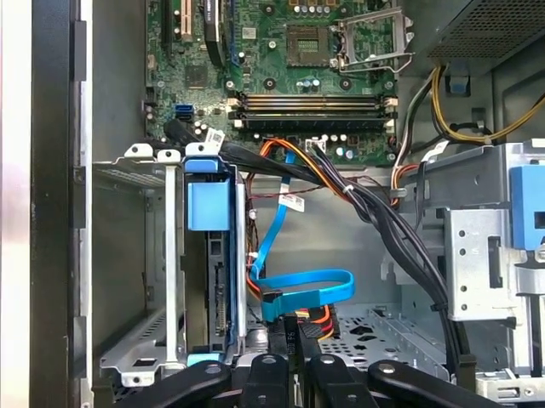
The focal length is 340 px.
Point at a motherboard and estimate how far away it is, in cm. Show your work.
Position in the image: (247, 68)
Edges: (146, 82), (394, 82)
Size in the image = 394 - 146 = 248 px
Actual size ≈ 24.2 cm
Depth = focal length · actual size / size in the image = 340 · 24.2 / 248 = 33.2 cm
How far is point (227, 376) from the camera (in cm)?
10.3
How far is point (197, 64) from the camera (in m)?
0.327
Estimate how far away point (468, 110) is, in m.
0.347
